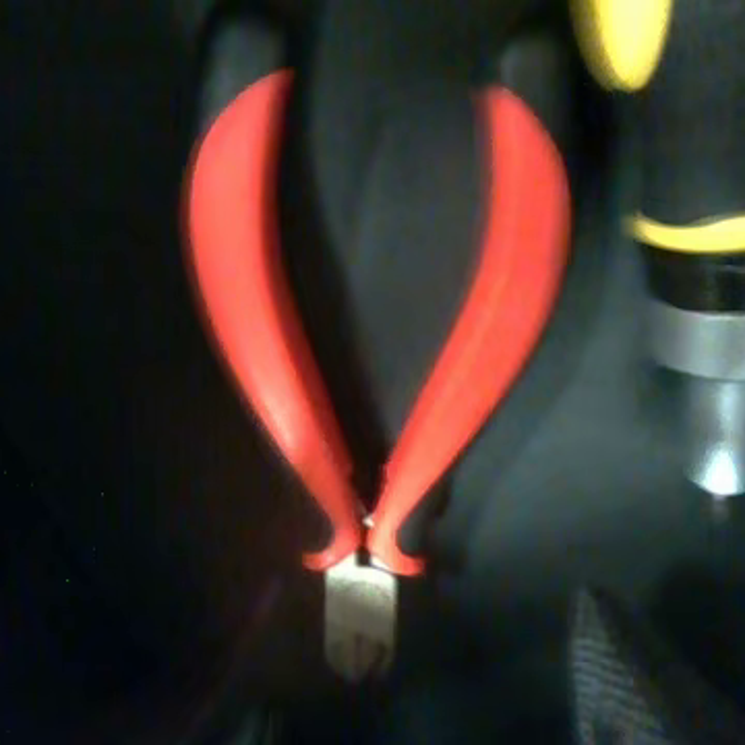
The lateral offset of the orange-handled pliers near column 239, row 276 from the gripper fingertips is 2.4cm to the left.
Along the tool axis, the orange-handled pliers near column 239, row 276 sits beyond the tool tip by 1.1cm.
